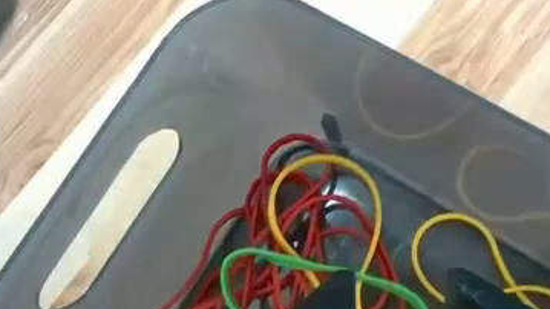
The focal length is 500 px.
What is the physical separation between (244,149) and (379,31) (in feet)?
0.238

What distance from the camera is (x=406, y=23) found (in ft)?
0.660

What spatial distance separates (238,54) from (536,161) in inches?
5.01

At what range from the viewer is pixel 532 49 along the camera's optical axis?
18.5cm

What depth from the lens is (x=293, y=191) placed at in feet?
0.629

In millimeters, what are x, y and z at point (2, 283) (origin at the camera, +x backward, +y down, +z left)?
(-216, 53, 109)

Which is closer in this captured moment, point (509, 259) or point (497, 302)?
point (497, 302)

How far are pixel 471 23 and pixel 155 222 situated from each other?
14.9 centimetres

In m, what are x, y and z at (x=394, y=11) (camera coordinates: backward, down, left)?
(-0.204, -0.058, -0.049)

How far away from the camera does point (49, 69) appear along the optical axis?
23.8cm

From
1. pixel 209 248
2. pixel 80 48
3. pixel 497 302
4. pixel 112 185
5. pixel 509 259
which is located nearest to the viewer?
pixel 497 302

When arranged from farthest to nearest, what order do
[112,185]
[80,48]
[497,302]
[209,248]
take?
[80,48] > [112,185] > [209,248] > [497,302]

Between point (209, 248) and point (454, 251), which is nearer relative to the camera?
point (454, 251)

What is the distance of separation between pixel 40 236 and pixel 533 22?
21.7 cm

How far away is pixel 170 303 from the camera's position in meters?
0.194

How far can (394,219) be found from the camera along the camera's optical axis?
180mm

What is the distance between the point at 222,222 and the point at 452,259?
0.088 meters

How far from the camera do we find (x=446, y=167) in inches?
7.09

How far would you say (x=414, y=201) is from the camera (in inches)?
7.07

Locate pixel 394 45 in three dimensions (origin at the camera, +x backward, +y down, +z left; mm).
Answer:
(-200, -44, -49)

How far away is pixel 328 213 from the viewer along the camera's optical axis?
18.6 cm

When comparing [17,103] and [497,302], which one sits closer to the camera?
[497,302]

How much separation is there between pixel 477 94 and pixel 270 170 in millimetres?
86
